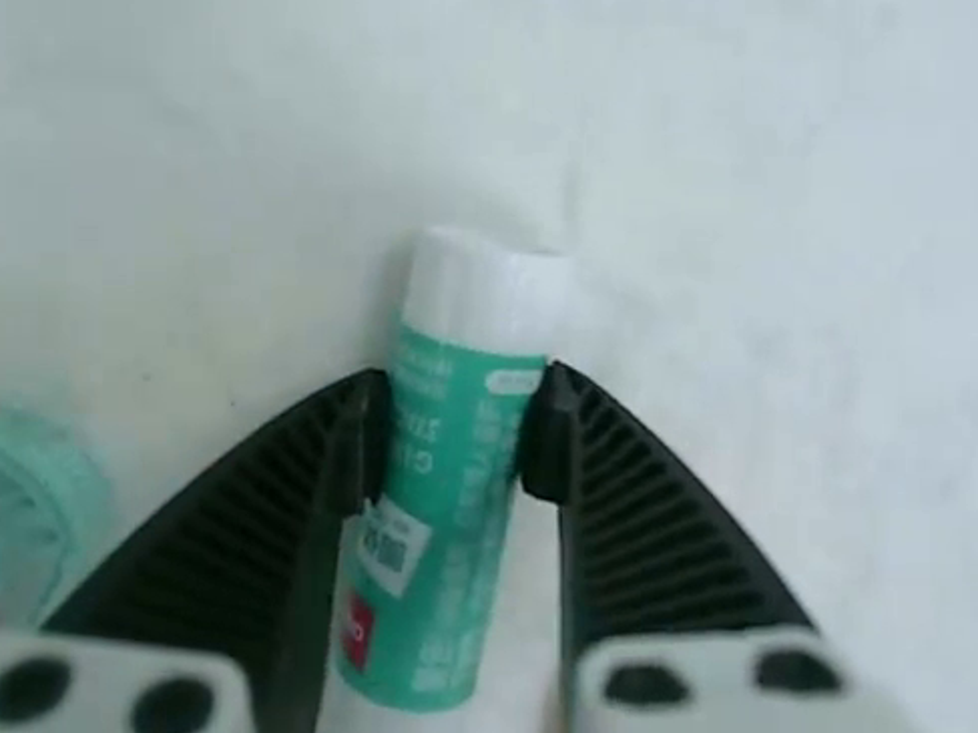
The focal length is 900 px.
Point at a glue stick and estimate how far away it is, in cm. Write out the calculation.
Location: (472, 300)
Edge pixels: (386, 478), (511, 508)
Apparent size = sqrt((511 - 386)^2 + (508 - 478)^2) = 129 px
True size: about 1.9 cm
Depth = focal length * true size / apparent size = 900 * 1.9 / 129 = 13.3 cm
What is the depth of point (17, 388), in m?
0.151
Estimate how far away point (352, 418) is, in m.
0.118
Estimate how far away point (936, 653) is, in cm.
15.4
